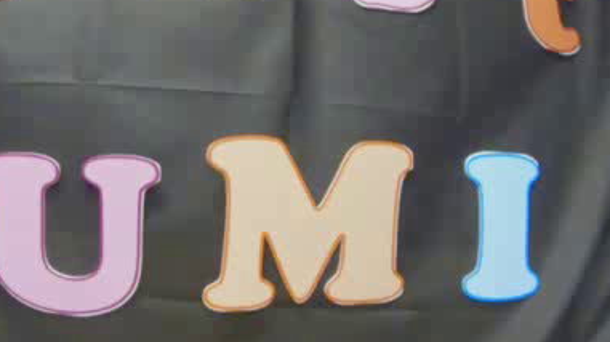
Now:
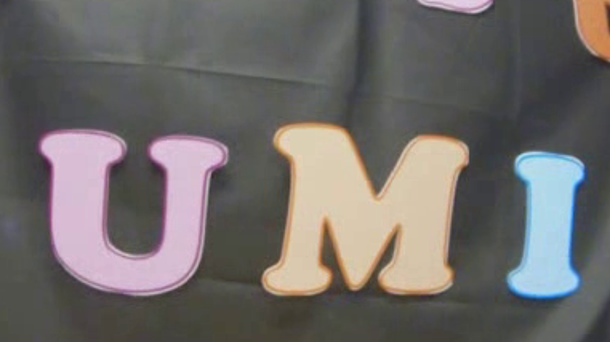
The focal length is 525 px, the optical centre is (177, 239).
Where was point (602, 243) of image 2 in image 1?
[562, 242]
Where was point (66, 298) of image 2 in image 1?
[10, 320]
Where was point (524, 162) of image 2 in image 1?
[474, 162]
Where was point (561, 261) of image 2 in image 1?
[518, 262]
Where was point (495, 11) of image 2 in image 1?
[438, 9]
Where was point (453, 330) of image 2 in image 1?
[408, 338]
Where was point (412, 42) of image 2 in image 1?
[351, 45]
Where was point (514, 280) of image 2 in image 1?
[469, 284]
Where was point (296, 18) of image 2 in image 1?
[230, 27]
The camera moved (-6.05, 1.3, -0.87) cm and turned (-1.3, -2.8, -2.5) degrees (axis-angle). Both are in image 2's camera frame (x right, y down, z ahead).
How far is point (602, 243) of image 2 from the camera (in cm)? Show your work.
Same point in image 1: (562, 242)
Lens distortion: too large to triangulate
Depth: about 76.9 cm
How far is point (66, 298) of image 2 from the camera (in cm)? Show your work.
Same point in image 1: (10, 320)
Lens distortion: too large to triangulate
Depth: about 87.1 cm
